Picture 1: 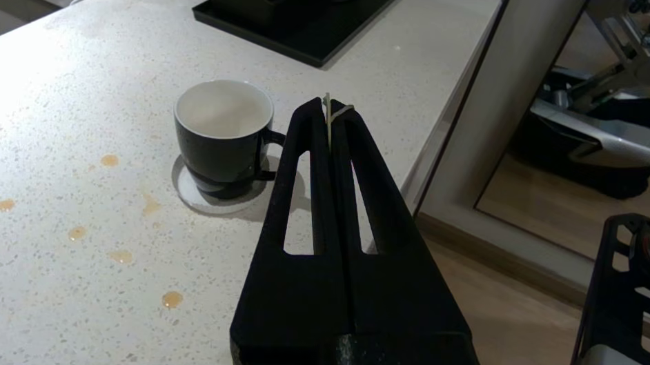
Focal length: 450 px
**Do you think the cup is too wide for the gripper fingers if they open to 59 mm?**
yes

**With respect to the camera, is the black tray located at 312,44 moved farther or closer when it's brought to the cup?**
closer

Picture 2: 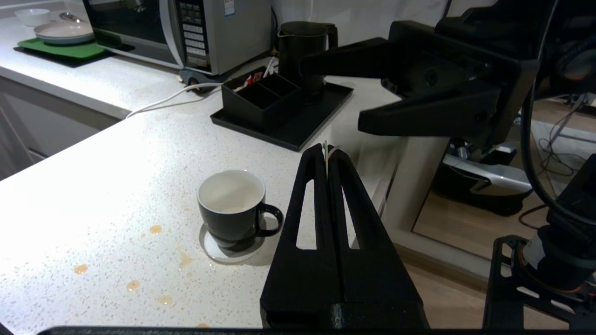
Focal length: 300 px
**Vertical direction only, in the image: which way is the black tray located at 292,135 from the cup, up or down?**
up

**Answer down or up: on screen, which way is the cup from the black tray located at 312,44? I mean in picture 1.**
down

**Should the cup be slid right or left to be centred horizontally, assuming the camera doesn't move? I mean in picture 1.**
right

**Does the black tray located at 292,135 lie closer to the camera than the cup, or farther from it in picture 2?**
farther

